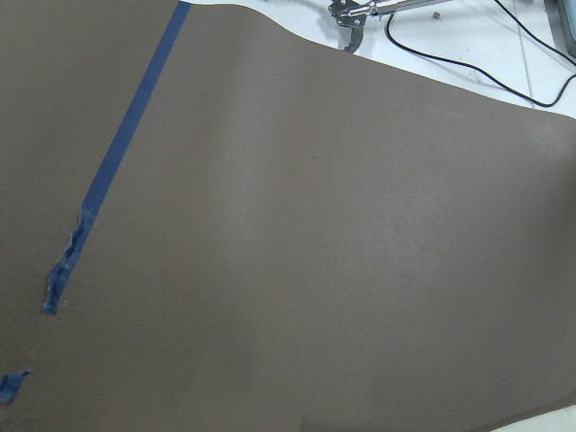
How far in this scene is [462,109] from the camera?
0.369 m

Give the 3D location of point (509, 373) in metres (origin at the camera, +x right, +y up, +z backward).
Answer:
(0.130, -0.092, -0.262)

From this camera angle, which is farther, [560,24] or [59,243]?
[560,24]

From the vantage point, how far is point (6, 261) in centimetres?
22.8

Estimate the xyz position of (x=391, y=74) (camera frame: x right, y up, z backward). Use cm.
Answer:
(8.4, 11.5, -37.0)

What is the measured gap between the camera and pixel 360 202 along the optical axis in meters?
0.298

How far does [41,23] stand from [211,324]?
0.782 ft

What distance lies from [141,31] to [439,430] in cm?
32.1

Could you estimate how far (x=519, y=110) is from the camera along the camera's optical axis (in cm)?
38.4

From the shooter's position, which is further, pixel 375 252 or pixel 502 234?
pixel 502 234

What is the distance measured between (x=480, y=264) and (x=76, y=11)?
329 millimetres

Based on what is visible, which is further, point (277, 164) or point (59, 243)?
point (277, 164)

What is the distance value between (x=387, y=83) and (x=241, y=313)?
22.5 centimetres

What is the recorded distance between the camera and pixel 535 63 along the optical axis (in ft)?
2.029

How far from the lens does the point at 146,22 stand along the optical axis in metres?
0.334

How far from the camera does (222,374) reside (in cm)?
22.5

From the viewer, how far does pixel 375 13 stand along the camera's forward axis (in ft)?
1.806

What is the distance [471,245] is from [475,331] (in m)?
0.060

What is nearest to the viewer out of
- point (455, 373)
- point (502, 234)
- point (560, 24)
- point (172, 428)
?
point (172, 428)

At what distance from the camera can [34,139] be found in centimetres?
26.6

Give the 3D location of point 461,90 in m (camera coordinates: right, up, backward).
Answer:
(0.146, 0.106, -0.381)

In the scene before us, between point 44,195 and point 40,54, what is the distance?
108 millimetres

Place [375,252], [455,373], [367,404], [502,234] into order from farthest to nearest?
1. [502,234]
2. [375,252]
3. [455,373]
4. [367,404]
